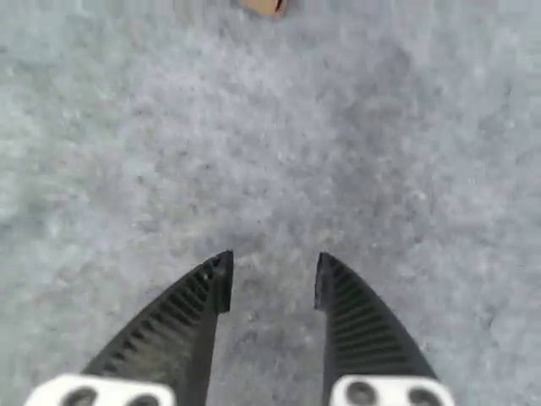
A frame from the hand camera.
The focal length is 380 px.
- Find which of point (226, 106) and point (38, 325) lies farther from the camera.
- point (226, 106)
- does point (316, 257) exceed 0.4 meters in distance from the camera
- no
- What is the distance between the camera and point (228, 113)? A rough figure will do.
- ~0.15 meters
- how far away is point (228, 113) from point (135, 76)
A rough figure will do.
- ~0.04 meters
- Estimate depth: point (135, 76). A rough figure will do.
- ~0.14 meters
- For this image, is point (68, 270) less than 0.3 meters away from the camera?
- yes
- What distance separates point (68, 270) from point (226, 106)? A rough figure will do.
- ~0.08 meters
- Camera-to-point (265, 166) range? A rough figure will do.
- ~0.15 meters
